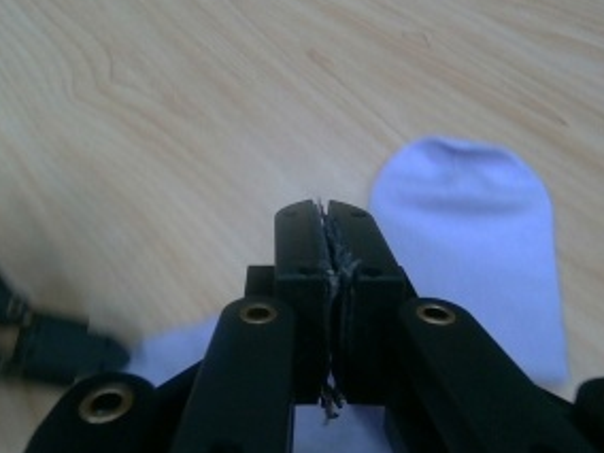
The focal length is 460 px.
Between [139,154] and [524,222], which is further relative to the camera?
[139,154]

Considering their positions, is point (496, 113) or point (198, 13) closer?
point (496, 113)

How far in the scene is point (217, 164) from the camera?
25.0cm

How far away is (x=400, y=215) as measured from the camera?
0.751 ft

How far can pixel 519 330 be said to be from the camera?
7.82 inches

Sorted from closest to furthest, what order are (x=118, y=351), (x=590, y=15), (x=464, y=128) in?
(x=118, y=351) < (x=464, y=128) < (x=590, y=15)

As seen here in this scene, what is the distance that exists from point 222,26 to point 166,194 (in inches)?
5.52

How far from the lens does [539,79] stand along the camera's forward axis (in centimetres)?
27.4

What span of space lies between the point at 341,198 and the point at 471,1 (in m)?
0.184

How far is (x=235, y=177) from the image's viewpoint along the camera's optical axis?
245 mm

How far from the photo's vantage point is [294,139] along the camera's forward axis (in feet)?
0.845

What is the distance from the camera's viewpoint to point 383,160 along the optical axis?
248 mm

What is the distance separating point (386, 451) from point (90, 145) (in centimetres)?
22.0

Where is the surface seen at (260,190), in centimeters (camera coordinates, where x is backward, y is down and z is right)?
(-24.0, -1.9, -2.2)

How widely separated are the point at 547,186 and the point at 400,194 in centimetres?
7.2

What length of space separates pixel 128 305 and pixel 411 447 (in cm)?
17.0

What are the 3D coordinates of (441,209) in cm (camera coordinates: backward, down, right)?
(-23.1, -0.8, 6.8)

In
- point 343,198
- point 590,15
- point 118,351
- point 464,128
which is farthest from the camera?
point 590,15

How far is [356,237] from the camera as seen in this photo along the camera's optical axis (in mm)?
91

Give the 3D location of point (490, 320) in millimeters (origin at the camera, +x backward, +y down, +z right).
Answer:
(-201, 40, 79)

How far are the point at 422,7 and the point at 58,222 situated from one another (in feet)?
0.871

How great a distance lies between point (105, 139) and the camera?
26.3 centimetres

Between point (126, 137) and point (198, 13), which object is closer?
point (126, 137)
